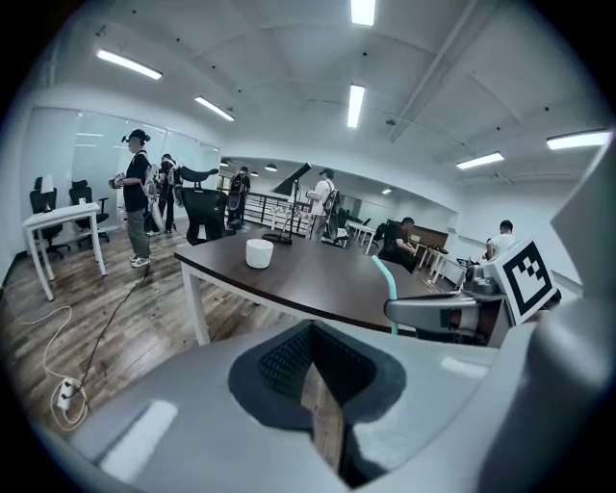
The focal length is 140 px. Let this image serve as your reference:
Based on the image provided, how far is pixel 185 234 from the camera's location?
7.690ft

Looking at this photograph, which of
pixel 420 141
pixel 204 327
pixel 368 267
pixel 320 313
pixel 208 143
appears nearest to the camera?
pixel 320 313

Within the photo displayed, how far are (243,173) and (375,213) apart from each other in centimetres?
446.6

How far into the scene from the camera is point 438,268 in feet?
10.618

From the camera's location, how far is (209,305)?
1092 mm

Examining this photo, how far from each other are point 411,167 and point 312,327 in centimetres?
493.5

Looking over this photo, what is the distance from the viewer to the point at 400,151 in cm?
320.6

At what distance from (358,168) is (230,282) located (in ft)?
14.220

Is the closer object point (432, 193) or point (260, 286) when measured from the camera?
point (260, 286)

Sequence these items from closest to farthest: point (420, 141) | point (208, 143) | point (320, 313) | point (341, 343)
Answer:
point (341, 343) < point (320, 313) < point (420, 141) < point (208, 143)

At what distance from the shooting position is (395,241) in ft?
7.691

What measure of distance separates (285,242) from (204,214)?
98.6cm

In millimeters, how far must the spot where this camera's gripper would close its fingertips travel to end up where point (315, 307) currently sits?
293

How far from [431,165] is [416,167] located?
0.518 metres

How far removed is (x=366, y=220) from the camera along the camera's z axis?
5.026 meters

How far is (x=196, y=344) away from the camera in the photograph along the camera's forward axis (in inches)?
28.57

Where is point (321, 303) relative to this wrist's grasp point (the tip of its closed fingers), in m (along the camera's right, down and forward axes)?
(0.028, 0.106, 0.296)

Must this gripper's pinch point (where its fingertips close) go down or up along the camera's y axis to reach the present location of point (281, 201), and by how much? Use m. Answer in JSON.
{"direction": "up", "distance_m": 1.485}

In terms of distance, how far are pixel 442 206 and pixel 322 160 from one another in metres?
4.216

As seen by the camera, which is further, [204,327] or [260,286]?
[204,327]

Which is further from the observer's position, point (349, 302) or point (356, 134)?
point (356, 134)

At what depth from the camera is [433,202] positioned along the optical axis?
13.161 feet

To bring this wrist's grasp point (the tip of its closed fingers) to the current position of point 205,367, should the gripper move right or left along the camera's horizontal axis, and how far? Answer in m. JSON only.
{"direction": "left", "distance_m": 0.052}

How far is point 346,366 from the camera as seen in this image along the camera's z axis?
66mm

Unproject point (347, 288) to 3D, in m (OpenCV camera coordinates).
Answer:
(0.144, 0.148, 0.526)

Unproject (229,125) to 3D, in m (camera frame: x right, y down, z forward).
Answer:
(-2.679, -4.141, 3.604)

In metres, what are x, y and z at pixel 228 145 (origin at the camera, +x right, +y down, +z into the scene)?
(-2.737, -3.496, 3.909)
